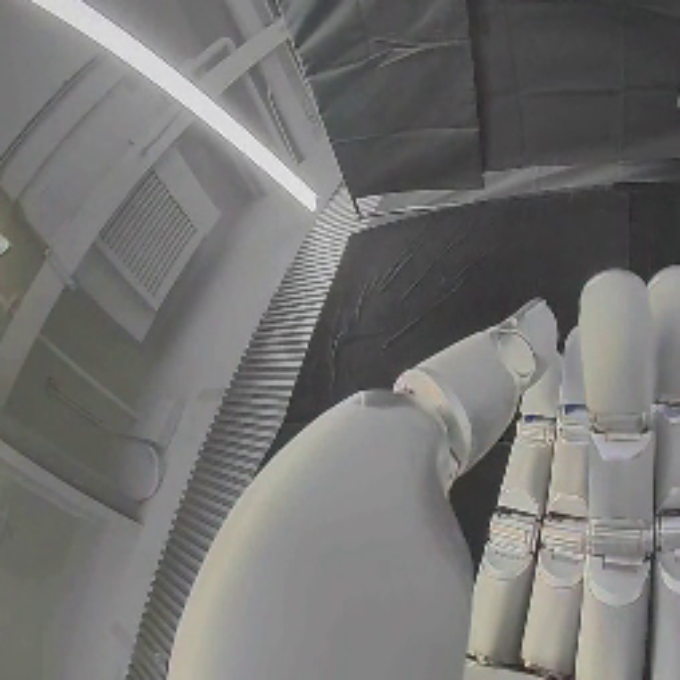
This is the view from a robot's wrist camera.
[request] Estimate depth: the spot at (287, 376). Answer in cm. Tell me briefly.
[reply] It's roughly 116.3cm from the lens.
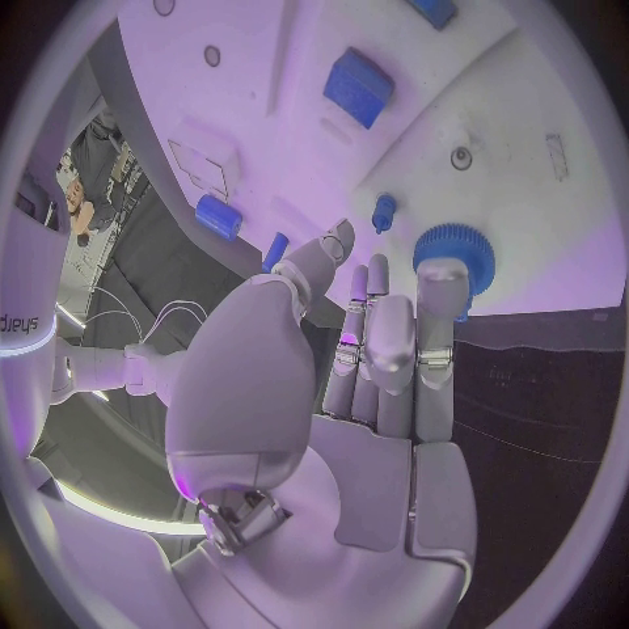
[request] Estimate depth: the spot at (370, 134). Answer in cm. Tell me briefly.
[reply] It's roughly 6.7cm from the lens.
